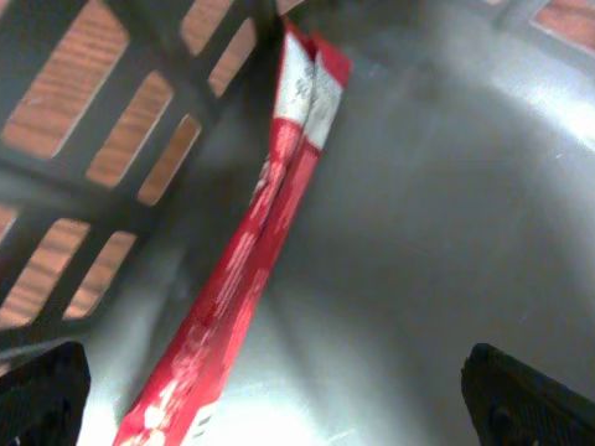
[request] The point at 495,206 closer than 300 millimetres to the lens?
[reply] Yes
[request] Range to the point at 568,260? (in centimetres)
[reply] 13.9 centimetres
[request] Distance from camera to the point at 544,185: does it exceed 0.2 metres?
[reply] No
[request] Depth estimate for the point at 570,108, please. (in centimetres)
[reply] 14.0 centimetres
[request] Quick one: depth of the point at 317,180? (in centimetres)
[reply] 13.7 centimetres
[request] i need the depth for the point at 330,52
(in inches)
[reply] 5.2 inches
